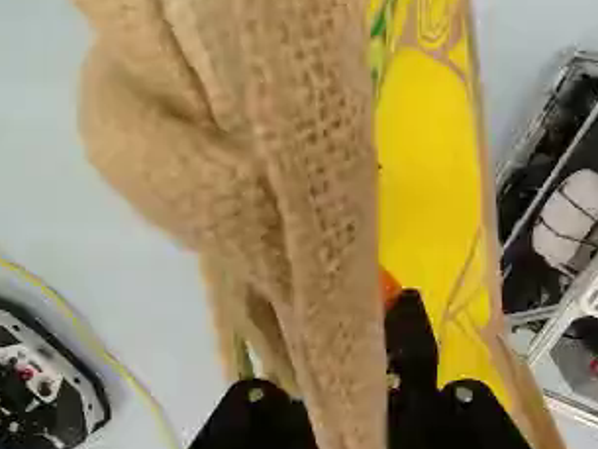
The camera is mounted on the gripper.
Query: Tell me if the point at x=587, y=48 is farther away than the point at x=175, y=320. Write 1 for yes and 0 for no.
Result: 0
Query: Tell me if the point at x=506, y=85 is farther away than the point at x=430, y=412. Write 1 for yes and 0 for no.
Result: 1
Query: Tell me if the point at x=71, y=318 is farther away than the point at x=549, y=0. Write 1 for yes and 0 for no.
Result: 1
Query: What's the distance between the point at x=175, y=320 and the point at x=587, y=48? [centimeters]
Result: Roughly 122.2 centimeters.
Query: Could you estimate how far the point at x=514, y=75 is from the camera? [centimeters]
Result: 96.2 centimeters or so.
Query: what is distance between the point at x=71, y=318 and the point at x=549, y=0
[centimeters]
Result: Looks like 143.4 centimeters.
